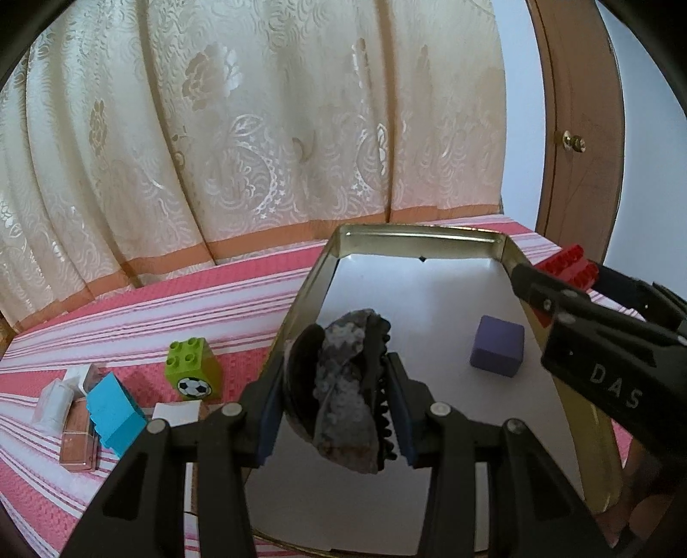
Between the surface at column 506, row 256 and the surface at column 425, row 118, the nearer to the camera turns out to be the surface at column 506, row 256.
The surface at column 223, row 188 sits 30.2 cm from the camera.
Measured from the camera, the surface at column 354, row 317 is 11.4 cm away.
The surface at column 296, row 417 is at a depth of 9.0 cm.
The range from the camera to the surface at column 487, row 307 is 21.6 cm.
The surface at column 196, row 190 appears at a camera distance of 29.5 cm.
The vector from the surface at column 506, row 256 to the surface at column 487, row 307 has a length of 7.9 cm.
